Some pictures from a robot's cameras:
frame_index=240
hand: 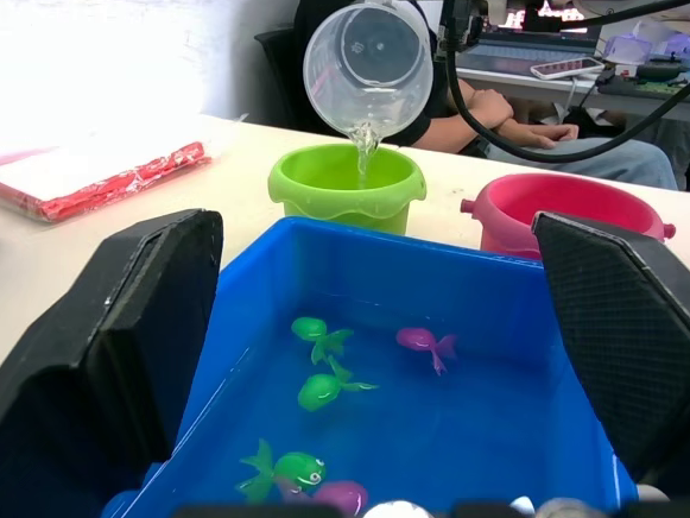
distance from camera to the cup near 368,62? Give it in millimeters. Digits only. 378
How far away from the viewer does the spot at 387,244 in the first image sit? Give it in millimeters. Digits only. 305
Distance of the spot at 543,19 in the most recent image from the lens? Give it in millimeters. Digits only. 300
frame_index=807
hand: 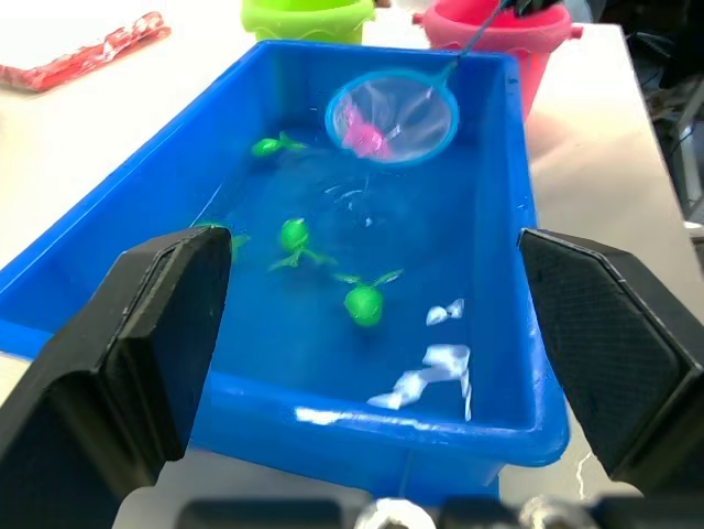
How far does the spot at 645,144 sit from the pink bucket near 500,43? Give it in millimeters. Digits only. 177
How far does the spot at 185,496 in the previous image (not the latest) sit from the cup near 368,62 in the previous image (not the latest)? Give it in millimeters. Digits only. 328
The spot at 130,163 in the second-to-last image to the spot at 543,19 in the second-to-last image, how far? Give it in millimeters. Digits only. 479
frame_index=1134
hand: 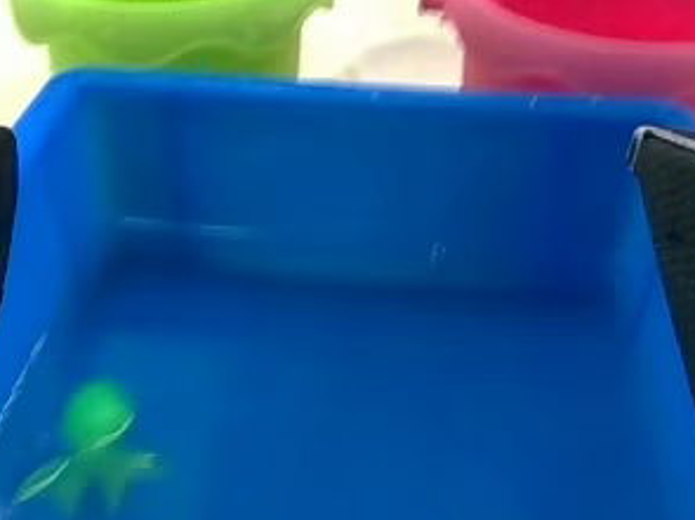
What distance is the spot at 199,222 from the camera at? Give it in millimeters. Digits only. 324
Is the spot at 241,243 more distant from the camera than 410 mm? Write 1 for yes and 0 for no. 0
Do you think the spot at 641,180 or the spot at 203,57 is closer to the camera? spot at 641,180
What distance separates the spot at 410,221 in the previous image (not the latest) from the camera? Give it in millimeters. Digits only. 284
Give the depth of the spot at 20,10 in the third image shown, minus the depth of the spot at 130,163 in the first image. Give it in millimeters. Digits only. -259
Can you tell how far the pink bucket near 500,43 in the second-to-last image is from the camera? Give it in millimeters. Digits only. 314
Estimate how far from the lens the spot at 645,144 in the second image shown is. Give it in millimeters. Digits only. 381
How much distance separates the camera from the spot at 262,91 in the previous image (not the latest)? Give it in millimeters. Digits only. 328
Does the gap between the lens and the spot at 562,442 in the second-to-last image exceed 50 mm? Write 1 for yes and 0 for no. 1
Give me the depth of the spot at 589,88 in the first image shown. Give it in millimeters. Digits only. 1023
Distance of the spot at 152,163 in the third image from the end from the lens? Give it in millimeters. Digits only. 569
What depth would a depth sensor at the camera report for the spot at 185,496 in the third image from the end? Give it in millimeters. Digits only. 219
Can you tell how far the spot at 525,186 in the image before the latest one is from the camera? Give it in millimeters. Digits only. 194
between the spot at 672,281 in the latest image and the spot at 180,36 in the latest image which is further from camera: spot at 180,36 in the latest image
